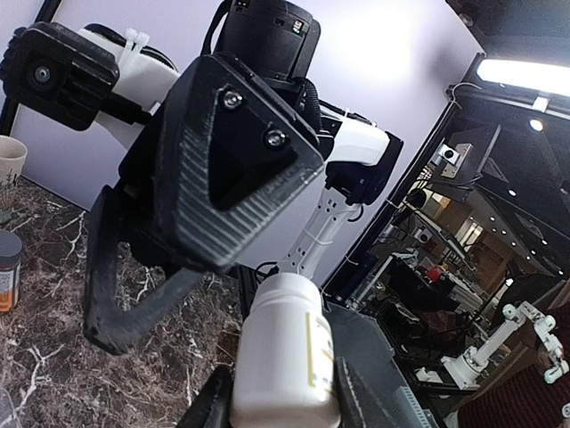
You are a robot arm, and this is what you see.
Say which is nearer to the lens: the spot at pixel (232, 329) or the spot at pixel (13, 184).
For the spot at pixel (232, 329) versus the spot at pixel (13, 184), closer to the camera is the spot at pixel (13, 184).
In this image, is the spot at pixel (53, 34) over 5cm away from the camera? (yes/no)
yes
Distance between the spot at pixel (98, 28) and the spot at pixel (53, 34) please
distance from the spot at pixel (98, 28) to the spot at pixel (53, 34) is roughly 3.0cm
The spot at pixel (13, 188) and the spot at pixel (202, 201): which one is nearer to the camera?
Of the spot at pixel (13, 188) and the spot at pixel (202, 201), the shallower in depth is the spot at pixel (202, 201).
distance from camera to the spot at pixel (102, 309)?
The image puts the spot at pixel (102, 309) at a depth of 8.6cm.
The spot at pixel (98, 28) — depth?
The spot at pixel (98, 28) has a depth from the camera of 10.9cm.
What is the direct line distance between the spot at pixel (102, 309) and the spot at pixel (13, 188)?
As the crow flies, the spot at pixel (102, 309) to the spot at pixel (13, 188) is 51.5cm.
